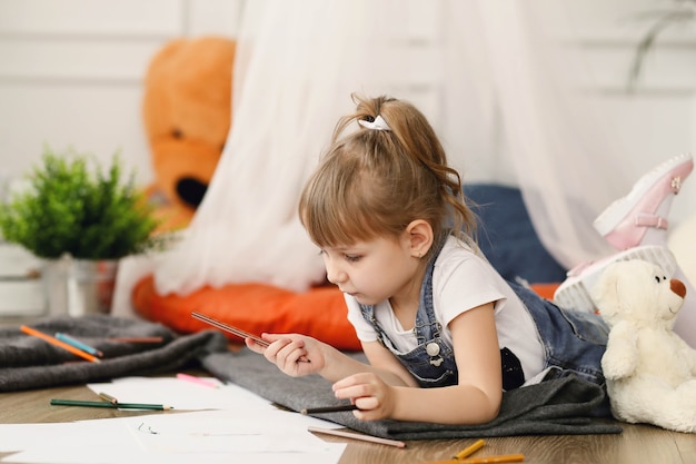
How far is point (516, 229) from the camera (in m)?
2.365
